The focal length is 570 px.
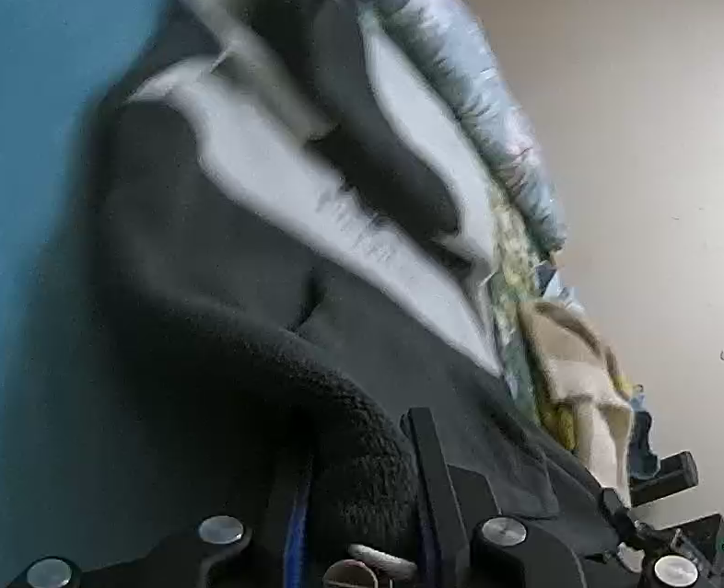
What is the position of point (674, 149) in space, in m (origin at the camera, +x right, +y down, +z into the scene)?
(1.506, -0.680, 2.363)

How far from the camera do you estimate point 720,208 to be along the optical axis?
2177 mm

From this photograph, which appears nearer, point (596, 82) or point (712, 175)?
point (712, 175)

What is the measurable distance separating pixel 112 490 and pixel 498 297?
638 mm

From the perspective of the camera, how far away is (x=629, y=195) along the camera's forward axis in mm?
2429

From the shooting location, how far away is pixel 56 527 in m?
0.138

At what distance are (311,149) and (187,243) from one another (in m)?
0.173

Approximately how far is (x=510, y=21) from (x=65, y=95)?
3458 millimetres

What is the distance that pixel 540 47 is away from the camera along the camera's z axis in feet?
9.639

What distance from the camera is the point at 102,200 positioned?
7.54 inches

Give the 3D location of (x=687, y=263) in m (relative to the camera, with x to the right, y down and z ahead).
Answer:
(1.432, -0.121, 2.198)

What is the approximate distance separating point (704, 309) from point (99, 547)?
2.490m

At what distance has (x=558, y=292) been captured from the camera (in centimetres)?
100.1

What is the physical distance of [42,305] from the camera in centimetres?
16.5

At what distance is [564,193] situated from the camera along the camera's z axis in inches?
102.70

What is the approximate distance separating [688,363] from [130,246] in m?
2.409

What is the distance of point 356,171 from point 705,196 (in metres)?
2.453

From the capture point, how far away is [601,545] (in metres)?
0.380

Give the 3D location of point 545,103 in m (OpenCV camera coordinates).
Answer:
(0.993, -1.018, 2.817)

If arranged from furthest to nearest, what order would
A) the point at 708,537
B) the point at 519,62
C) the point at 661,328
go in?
the point at 519,62
the point at 661,328
the point at 708,537

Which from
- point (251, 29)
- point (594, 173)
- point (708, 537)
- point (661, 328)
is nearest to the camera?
point (251, 29)

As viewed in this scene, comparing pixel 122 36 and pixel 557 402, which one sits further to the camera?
pixel 557 402
